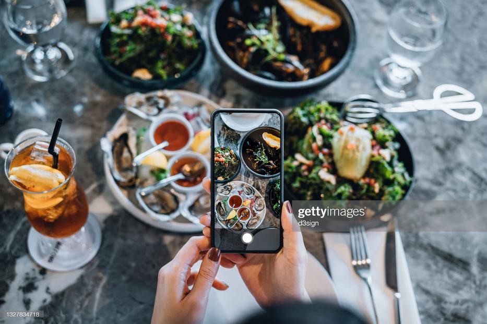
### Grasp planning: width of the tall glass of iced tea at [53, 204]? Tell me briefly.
I'd say 8.5 centimeters.

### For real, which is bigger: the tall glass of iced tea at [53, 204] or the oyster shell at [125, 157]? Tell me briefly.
bigger is the tall glass of iced tea

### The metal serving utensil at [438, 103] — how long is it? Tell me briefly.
I'd say 24.1 centimeters.

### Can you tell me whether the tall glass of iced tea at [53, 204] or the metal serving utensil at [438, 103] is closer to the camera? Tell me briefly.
That's the tall glass of iced tea.

